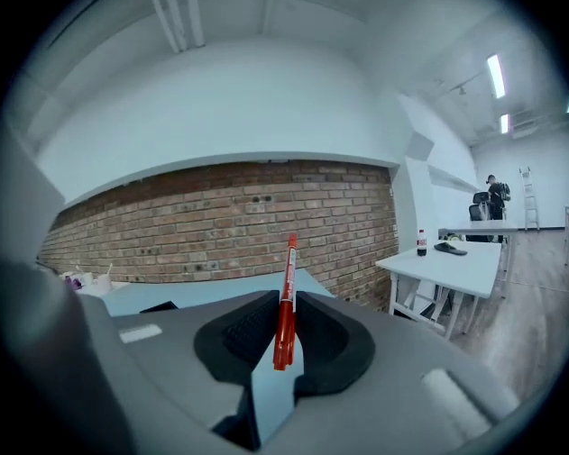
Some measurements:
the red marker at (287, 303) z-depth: 10 cm
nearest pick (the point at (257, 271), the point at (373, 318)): the point at (373, 318)
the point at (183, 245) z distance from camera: 66 cm
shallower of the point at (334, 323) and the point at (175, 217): the point at (334, 323)
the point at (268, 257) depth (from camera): 74 cm
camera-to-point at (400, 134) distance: 70 cm
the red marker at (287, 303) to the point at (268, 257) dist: 66 cm
